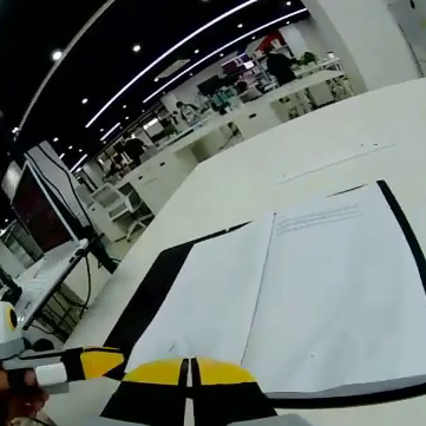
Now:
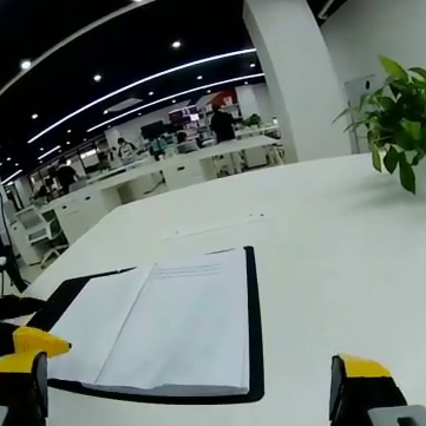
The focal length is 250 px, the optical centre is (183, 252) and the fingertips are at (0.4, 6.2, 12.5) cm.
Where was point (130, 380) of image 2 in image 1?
[288, 383]
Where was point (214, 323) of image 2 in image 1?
[381, 282]
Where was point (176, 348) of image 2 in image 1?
[340, 323]
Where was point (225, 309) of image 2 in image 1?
[389, 261]
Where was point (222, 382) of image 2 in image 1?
[413, 372]
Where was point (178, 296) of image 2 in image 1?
[322, 250]
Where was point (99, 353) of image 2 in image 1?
[235, 343]
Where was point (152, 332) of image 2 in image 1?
[303, 303]
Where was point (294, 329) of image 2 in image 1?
out of view
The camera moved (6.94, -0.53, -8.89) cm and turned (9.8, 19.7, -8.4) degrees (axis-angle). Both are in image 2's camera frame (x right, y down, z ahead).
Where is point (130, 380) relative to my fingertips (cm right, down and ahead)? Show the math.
In image 1: (288, 383)
Lens distortion: large, but it has little effect on this depth
With the camera's turn undone = (288, 383) rotated by (-9.8, -19.7, 8.4) degrees = (179, 440)
Shift in y = 440 − 380 = 60 px
Pixels from centre = 440 − 252 = 188 px
Depth = (focal length × move down − pixels from centre × move ahead) / shift = (250 × (-0.53) − 188 × (-8.89)) / 60 = (-132.5 − (-1671.32)) / 60 = 1538.82 / 60 = 25.6 cm
Right of the camera ≈ -6.2 cm
Down from the camera ≈ 14.8 cm
From the fingertips = (right, down, depth) − fingertips = (-6.2, 14.8, 25.6) − (0.4, 6.2, 12.5) = (-6.6, 8.6, 13.1) cm
If I closed now, would that point be between the fingertips? no
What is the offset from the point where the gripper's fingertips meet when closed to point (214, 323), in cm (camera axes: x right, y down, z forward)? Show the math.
In image 1: (381, 282)
Lens distortion: too large to triangulate
Depth by eye ≈ 30.9 cm
Right of the camera ≈ 3.9 cm
Down from the camera ≈ 9.2 cm
From the fingertips = (right, down, depth) − fingertips = (3.9, 9.2, 30.9) − (0.4, 6.2, 12.5) = (3.5, 3.0, 18.4) cm
If I closed now, would that point be between the fingertips? no
